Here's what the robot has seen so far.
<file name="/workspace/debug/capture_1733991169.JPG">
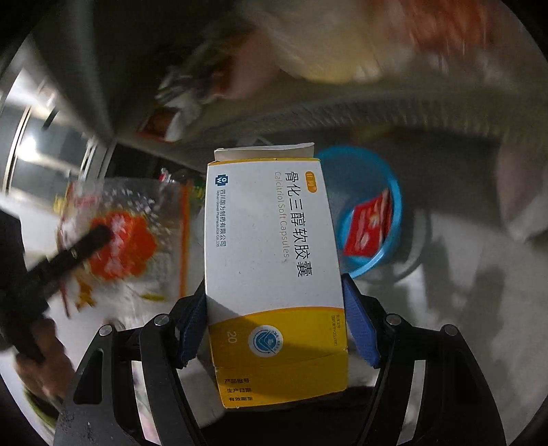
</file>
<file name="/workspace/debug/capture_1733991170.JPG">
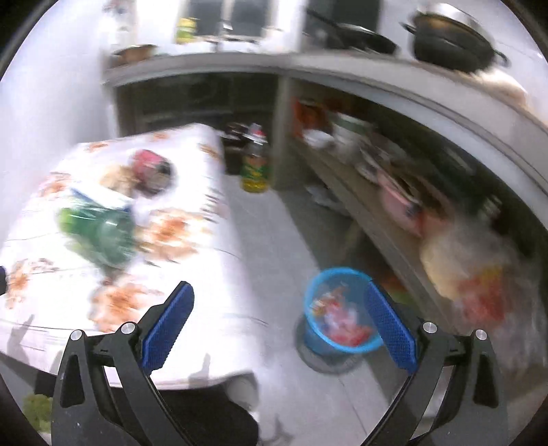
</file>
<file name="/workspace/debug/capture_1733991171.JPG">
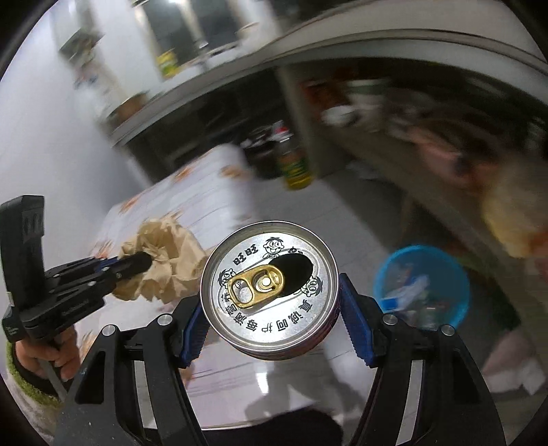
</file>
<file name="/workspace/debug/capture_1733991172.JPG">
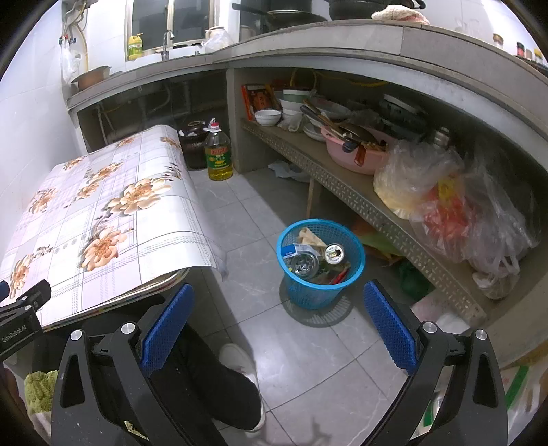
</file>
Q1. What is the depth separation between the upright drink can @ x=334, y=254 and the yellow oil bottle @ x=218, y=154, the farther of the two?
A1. Roughly 54.7cm

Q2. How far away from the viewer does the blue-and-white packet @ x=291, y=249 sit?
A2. Roughly 55.2cm

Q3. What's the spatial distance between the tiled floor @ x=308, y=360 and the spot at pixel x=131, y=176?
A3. Roughly 66.7cm

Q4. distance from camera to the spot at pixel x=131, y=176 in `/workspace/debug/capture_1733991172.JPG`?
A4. Roughly 35.9cm

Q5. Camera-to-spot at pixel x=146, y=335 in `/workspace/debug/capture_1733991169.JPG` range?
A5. Roughly 6.2cm

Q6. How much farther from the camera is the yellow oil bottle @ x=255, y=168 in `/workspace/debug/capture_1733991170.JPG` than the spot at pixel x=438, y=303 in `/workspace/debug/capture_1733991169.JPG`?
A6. 72.7cm

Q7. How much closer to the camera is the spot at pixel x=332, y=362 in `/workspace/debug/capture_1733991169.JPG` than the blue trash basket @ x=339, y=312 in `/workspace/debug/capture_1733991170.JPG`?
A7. 49.9cm

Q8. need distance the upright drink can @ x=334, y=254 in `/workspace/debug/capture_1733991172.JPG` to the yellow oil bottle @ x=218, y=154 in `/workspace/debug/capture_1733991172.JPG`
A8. Roughly 88.9cm

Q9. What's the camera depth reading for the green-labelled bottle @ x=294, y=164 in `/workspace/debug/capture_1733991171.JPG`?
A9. Roughly 106.1cm

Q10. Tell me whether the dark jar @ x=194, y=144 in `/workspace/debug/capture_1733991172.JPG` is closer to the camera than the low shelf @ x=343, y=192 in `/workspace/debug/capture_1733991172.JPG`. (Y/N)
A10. N

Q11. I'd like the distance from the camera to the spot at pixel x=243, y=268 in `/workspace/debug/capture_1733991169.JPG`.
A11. Roughly 10.6cm

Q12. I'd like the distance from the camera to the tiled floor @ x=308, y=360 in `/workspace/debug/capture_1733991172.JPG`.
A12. Roughly 53.3cm

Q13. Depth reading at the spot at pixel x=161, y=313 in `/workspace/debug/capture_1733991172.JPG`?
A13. Roughly 7.8cm

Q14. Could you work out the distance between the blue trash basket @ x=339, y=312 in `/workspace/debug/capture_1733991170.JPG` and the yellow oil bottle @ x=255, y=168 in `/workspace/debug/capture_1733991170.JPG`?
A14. Roughly 81.9cm

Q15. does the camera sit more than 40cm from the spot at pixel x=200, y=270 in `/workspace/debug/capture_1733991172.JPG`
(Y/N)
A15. Y

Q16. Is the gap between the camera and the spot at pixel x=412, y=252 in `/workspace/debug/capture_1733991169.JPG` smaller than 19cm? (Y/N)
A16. N

